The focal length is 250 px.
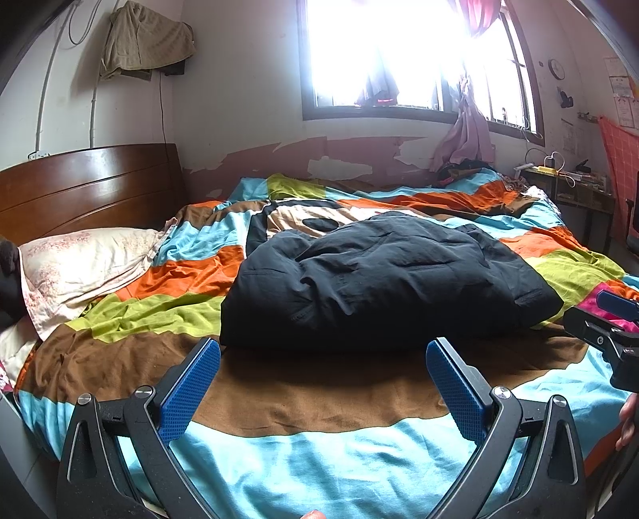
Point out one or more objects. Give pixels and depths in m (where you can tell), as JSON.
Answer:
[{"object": "striped quilt", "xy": [320, 459], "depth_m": 0.157}, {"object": "black padded jacket", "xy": [383, 280], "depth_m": 0.298}, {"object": "cluttered side table", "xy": [571, 180]}, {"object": "pale pillow", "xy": [84, 260]}]

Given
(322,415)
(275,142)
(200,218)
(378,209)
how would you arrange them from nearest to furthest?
(322,415)
(200,218)
(378,209)
(275,142)

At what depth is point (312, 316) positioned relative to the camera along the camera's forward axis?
287 mm

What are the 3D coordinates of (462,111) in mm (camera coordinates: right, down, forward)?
(877, -977, 1094)

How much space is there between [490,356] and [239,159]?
156.3cm

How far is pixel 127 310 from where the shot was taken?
0.394 meters

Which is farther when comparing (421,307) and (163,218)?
(163,218)

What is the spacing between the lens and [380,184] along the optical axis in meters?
1.384

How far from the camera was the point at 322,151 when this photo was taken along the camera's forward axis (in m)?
1.332

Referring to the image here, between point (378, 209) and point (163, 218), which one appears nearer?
point (378, 209)

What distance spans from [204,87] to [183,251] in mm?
1289

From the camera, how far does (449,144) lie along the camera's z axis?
120.2 centimetres

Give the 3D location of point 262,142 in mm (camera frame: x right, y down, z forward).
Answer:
(-358, -770, 1325)

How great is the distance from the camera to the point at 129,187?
899 millimetres

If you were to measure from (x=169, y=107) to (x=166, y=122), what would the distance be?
5.11 inches

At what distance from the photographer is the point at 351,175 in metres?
1.379

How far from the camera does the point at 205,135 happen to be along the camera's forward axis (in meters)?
1.304

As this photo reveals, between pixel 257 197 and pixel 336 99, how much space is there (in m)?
0.790
